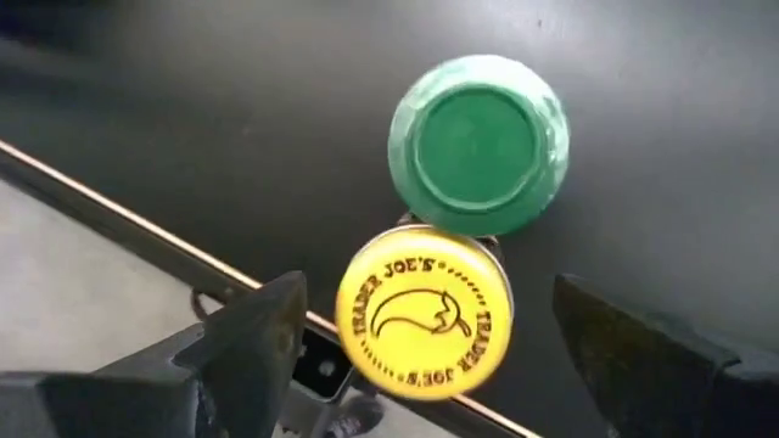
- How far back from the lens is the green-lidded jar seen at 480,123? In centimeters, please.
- 9.0 cm
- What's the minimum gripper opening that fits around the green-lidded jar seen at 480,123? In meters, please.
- 0.041 m
